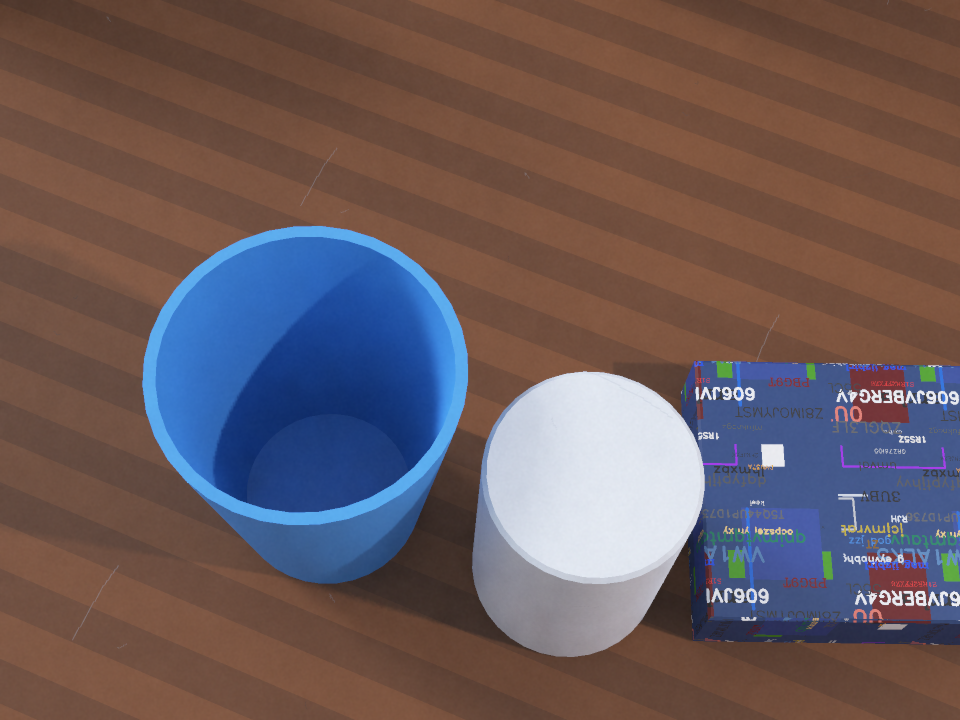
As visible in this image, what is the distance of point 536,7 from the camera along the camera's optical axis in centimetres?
51.9

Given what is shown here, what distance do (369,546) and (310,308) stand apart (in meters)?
0.065

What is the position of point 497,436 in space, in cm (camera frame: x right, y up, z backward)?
(0.4, -1.9, -36.9)

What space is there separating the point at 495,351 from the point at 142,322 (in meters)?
0.109

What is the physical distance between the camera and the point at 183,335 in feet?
1.227

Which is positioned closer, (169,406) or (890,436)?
(169,406)

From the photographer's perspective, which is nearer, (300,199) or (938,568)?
(938,568)

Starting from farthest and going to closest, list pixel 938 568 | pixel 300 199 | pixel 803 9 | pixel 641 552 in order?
pixel 803 9, pixel 300 199, pixel 938 568, pixel 641 552

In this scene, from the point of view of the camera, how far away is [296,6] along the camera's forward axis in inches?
20.31

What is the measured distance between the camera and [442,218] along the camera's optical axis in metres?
0.486

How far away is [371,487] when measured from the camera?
445mm

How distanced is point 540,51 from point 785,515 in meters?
0.185

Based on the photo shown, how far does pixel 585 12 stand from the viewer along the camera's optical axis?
51.9cm

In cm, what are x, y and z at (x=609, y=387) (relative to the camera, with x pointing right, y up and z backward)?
(3.2, -0.7, -37.5)

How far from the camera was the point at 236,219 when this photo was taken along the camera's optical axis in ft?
1.585

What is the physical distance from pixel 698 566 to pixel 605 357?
76 mm

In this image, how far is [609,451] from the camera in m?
0.368

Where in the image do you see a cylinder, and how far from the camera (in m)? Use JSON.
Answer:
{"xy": [582, 510], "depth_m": 0.362}
